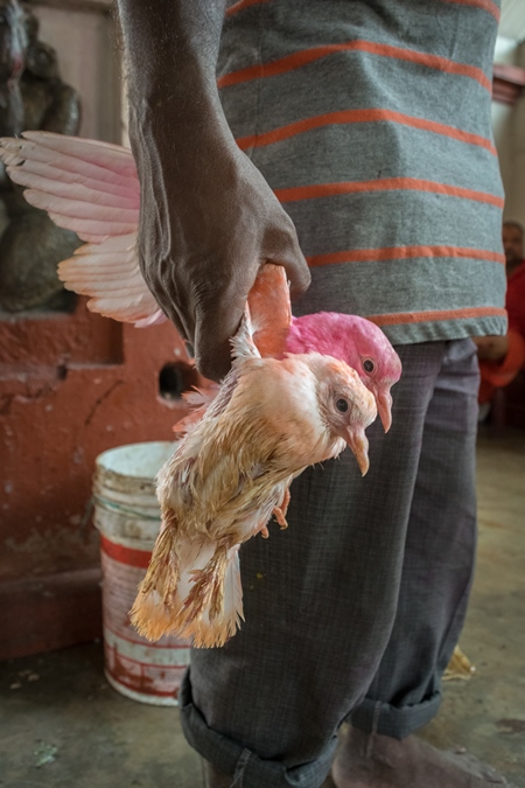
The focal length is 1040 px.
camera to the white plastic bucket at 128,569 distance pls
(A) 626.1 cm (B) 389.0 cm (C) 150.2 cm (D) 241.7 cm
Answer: (C) 150.2 cm
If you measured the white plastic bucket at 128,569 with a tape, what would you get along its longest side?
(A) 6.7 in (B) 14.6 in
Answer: (B) 14.6 in
